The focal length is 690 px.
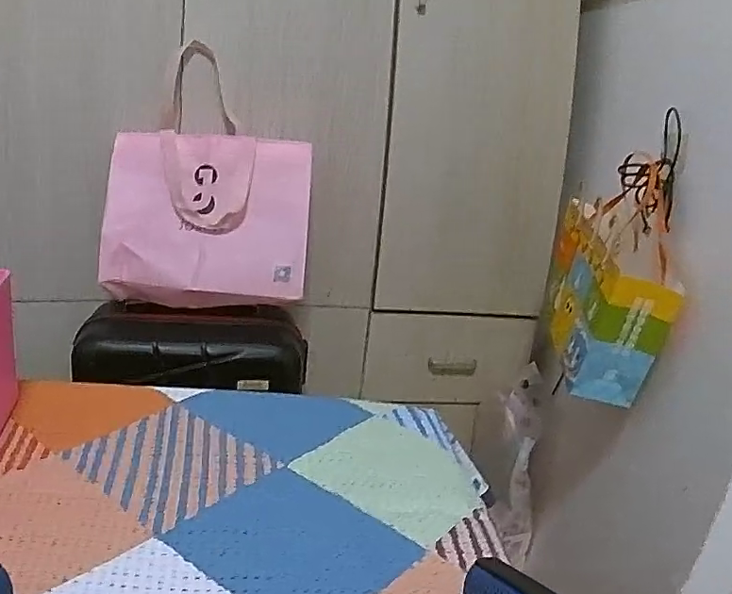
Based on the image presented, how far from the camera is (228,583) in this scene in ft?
1.151

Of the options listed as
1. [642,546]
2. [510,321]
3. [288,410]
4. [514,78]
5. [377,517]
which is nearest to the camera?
[377,517]

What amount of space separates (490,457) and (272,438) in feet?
2.988

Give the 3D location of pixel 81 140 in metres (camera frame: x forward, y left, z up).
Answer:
(1.067, 0.452, 0.270)

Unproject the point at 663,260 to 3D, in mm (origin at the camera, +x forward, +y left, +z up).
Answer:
(914, -414, 62)

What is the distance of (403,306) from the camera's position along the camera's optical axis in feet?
4.231

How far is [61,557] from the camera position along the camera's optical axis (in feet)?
1.131

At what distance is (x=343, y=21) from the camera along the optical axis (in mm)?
1105

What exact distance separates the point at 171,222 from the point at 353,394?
498 mm

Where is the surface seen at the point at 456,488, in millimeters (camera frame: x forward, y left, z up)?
(483, -66, -133)

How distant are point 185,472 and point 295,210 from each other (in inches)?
26.17

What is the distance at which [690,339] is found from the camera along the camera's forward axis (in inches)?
34.02

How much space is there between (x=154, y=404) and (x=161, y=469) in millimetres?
99

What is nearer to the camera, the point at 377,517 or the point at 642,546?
the point at 377,517

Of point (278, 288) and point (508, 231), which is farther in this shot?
point (508, 231)

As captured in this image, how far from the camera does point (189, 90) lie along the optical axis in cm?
108.4

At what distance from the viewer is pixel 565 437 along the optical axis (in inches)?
48.22

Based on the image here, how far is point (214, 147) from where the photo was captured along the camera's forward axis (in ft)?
3.475

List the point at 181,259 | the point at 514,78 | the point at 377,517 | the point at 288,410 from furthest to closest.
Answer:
1. the point at 514,78
2. the point at 181,259
3. the point at 288,410
4. the point at 377,517

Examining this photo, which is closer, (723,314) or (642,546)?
(723,314)

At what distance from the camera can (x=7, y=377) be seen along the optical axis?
0.473m

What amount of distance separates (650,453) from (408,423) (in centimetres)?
53.6

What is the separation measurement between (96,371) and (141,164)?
32.7 centimetres
